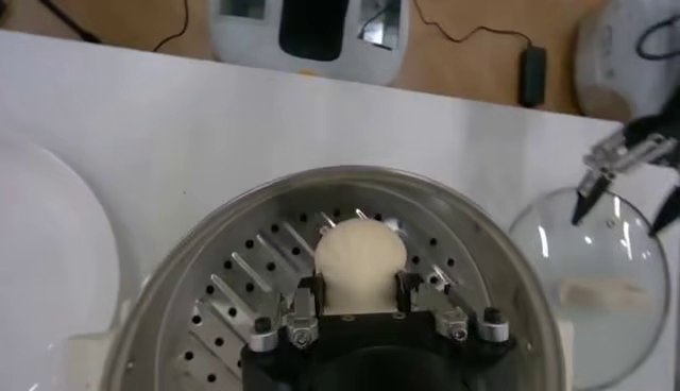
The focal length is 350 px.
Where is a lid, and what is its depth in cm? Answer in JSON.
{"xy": [598, 260], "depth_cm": 49.0}
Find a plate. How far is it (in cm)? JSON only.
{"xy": [60, 276], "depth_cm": 37.0}
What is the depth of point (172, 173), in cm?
39.8
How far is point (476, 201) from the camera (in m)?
0.473
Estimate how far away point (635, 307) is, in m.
0.493
